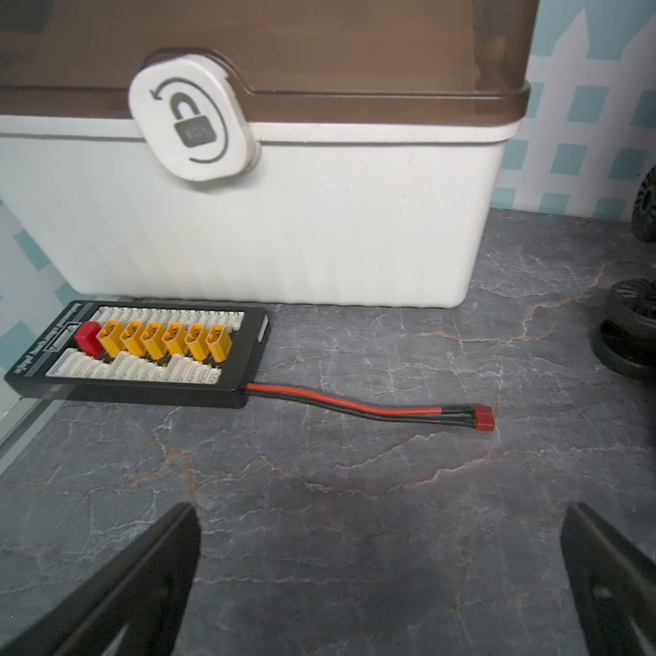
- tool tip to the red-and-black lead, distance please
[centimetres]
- 12 centimetres
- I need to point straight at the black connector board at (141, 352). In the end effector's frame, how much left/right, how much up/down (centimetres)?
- 15 centimetres left, 3 centimetres down
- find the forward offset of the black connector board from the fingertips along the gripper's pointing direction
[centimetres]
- 14 centimetres
